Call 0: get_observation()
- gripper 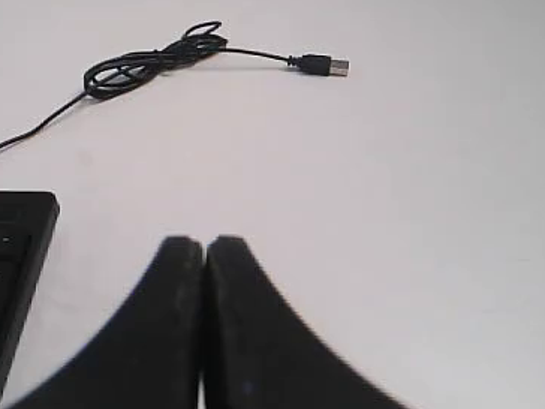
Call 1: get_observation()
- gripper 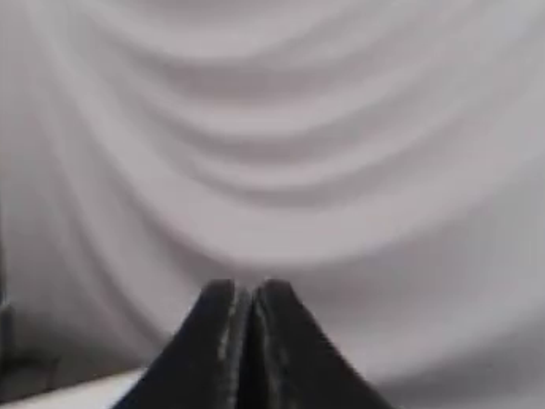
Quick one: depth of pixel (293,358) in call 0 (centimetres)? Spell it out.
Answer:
Eight centimetres.
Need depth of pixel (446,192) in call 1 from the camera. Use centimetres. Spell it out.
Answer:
One hundred twenty-seven centimetres.
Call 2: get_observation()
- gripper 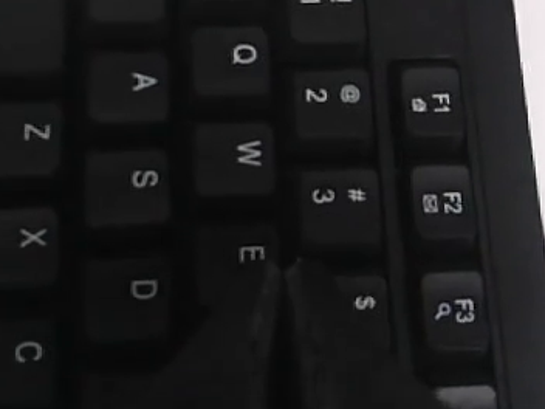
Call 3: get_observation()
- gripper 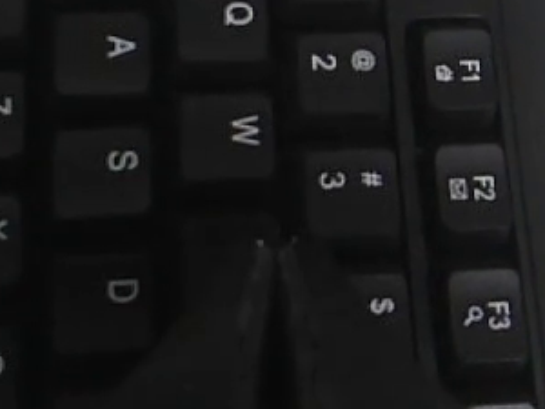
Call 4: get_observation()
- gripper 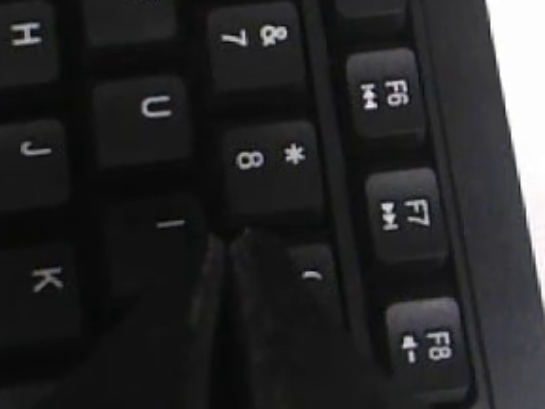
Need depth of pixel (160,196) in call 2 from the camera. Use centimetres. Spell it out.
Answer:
Fourteen centimetres.
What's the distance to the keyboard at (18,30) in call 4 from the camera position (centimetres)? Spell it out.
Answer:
Fourteen centimetres.
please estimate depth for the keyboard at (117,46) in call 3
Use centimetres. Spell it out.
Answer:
Fourteen centimetres.
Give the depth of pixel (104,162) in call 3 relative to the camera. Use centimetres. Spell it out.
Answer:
Fourteen centimetres.
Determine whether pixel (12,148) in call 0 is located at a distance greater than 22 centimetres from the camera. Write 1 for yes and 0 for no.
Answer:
1
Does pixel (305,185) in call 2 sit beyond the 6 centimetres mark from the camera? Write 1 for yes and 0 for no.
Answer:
1
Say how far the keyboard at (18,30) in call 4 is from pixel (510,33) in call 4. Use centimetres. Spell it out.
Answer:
Nine centimetres.
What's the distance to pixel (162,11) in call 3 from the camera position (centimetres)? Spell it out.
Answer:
Fourteen centimetres.
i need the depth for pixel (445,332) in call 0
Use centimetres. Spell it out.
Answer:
Thirty-four centimetres.
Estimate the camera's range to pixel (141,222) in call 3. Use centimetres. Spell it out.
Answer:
Fourteen centimetres.
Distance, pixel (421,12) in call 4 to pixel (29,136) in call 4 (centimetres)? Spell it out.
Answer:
Six centimetres.
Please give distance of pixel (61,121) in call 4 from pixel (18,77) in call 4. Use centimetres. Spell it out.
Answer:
One centimetre.
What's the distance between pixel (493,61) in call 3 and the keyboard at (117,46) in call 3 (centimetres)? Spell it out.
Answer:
Six centimetres.
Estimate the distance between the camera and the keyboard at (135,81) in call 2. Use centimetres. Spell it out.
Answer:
Fourteen centimetres.
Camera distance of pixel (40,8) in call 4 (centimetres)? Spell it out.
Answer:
Fourteen centimetres.
